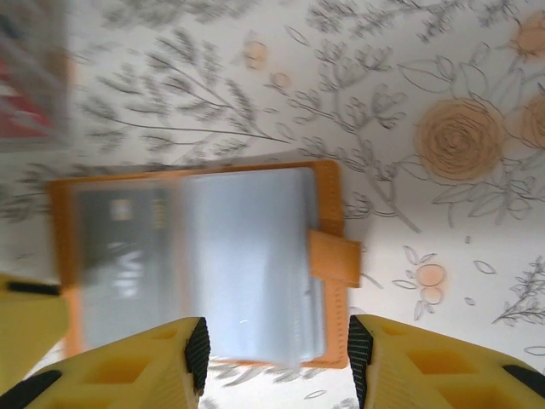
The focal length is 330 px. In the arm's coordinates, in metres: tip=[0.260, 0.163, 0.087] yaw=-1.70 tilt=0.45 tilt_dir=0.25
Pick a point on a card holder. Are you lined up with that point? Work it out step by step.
Card holder: pixel (335, 272)
Where the gripper would land: (302, 275)
Gap right in the image: about 0.016 m
Gap up in the image: about 0.002 m
Image right, in the arm's axes = (cos(yaw), sin(yaw)) = (cos(-1.70), sin(-1.70)) = (-0.129, -0.992)
Image up, in the arm's axes = (-sin(yaw), cos(yaw)) = (0.992, -0.129)
Move = gap right * image right + gap up * image up = 0.016 * (-0.129, -0.992) + 0.002 * (0.992, -0.129) = (0.000, -0.016) m
Goal = tip + move = (0.260, 0.163) + (0.000, -0.016) = (0.260, 0.147) m
Distance to move = sqrt(0.000^2 + (-0.016)^2) = 0.016 m
Lined up (within 0.02 m)? 0.016 < 0.02, so yes
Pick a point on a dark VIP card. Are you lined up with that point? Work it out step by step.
Dark VIP card: pixel (125, 279)
Where the gripper would land: (302, 275)
Gap right in the image: about -0.094 m
Gap up in the image: about -0.005 m
Image right, in the arm's axes = (cos(yaw), sin(yaw)) = (cos(-1.70), sin(-1.70)) = (-0.129, -0.992)
Image up, in the arm's axes = (-sin(yaw), cos(yaw)) = (0.992, -0.129)
Move = gap right * image right + gap up * image up = -0.094 * (-0.129, -0.992) + (-0.005) * (0.992, -0.129) = (0.007, 0.094) m
Goal = tip + move = (0.260, 0.163) + (0.007, 0.094) = (0.267, 0.257) m
Distance to move = sqrt(0.007^2 + 0.094^2) = 0.094 m
Lined up (within 0.02 m)? 0.094 >= 0.02, so no
